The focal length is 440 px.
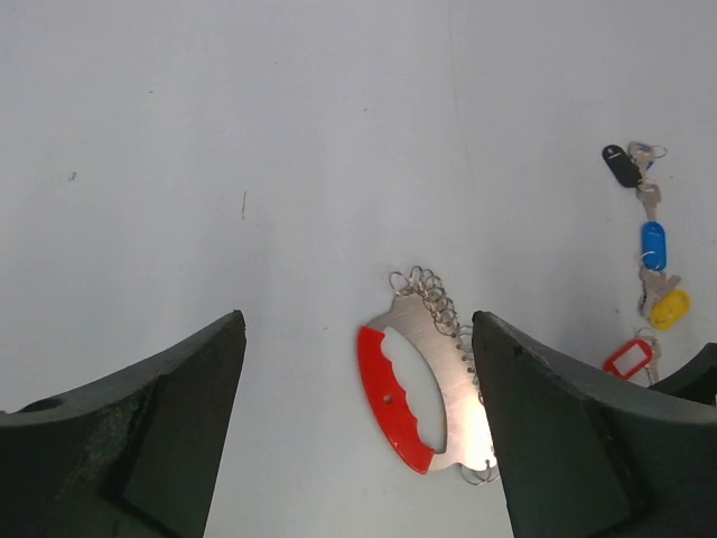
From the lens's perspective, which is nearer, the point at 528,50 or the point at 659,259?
the point at 659,259

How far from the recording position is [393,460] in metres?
0.324

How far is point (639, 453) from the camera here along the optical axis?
0.061m

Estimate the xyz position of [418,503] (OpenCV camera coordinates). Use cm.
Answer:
(4.1, 16.9, 31.8)

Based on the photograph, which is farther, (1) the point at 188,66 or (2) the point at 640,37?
(2) the point at 640,37

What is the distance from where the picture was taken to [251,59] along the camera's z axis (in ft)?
1.303

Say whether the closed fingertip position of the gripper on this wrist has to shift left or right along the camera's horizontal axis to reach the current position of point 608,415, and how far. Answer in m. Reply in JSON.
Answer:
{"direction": "right", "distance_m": 0.041}

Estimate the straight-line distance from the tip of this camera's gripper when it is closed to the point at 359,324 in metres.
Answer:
0.199

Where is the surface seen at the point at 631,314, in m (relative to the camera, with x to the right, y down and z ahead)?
(0.236, 0.037, 0.381)

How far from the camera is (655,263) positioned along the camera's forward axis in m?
0.392

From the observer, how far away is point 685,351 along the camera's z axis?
0.379 meters

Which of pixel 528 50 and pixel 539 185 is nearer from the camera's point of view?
pixel 539 185

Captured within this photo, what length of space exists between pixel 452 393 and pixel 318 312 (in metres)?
0.122

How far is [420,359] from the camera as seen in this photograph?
13.63 inches

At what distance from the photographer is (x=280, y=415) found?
1.053ft

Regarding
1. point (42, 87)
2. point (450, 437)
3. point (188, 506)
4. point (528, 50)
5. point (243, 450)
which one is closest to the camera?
point (188, 506)

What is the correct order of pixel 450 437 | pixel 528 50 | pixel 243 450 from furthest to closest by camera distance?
pixel 528 50
pixel 450 437
pixel 243 450

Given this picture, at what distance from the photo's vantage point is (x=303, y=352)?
335 mm

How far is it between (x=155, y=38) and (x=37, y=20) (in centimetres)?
9.8

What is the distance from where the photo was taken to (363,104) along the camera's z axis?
0.401 metres

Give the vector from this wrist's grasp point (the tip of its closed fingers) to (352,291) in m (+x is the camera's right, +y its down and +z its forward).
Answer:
(-0.006, -0.002, 0.204)

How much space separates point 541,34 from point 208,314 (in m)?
0.430

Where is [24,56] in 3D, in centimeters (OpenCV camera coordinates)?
(-28.7, -18.3, 36.9)

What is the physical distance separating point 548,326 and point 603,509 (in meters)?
0.318

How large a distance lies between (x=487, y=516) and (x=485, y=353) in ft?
0.816

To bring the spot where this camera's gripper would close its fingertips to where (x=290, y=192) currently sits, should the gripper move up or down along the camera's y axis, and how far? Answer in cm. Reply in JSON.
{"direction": "up", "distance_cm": 8.5}

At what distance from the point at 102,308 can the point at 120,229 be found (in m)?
0.063
